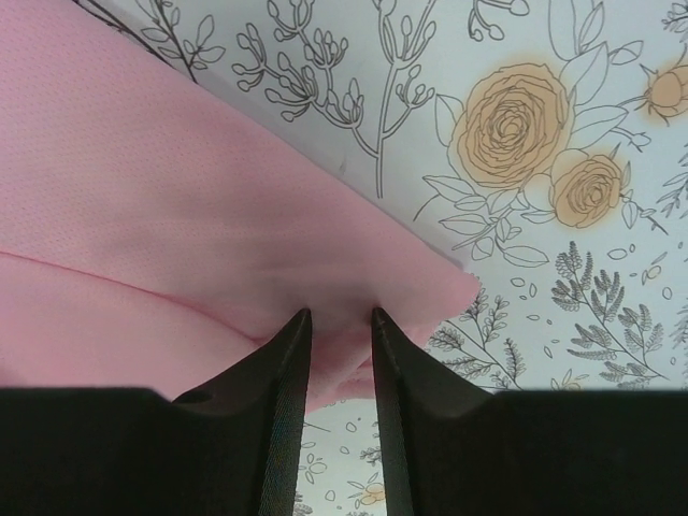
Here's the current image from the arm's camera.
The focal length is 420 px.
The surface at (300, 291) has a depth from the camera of 14.8cm.
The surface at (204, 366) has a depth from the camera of 15.1cm.
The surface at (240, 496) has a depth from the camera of 6.1cm.
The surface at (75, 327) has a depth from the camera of 13.3cm.
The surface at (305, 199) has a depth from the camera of 13.1cm.
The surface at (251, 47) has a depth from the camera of 10.9cm.
